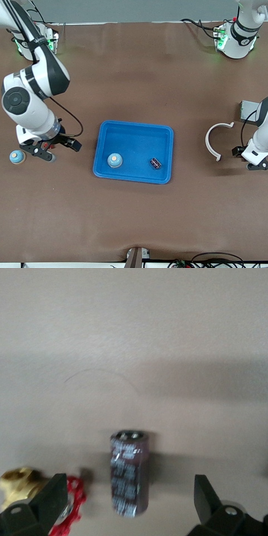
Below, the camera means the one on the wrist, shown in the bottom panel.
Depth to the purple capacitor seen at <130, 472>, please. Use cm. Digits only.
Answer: 15.8
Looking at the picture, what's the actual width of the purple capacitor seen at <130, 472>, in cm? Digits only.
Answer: 2.9
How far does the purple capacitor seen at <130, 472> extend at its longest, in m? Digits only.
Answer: 0.067
